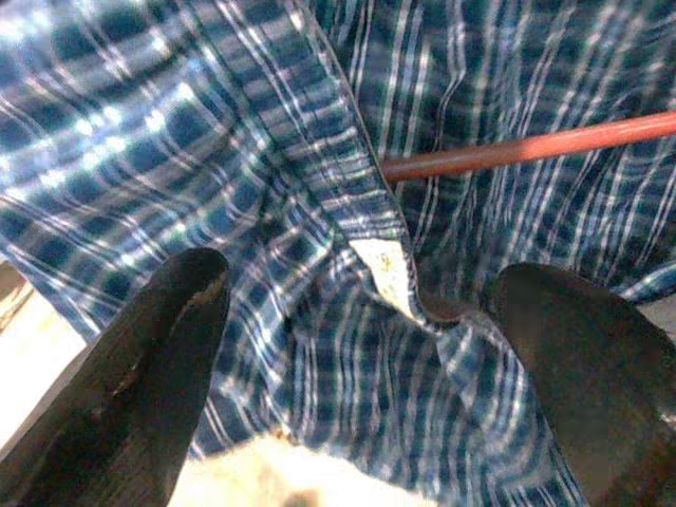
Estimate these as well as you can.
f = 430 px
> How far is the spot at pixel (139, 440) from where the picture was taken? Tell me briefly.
Approximately 6.1 centimeters.
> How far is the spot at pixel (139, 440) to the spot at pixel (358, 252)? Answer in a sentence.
It comes to 9.1 centimeters.
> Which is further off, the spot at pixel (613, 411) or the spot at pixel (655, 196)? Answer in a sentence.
The spot at pixel (655, 196) is further.
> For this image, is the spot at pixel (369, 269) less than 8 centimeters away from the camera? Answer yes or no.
No
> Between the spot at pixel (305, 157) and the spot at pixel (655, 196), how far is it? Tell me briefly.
Approximately 14.4 centimeters.
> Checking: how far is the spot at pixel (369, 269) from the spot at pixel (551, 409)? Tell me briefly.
Looks like 7.6 centimeters.
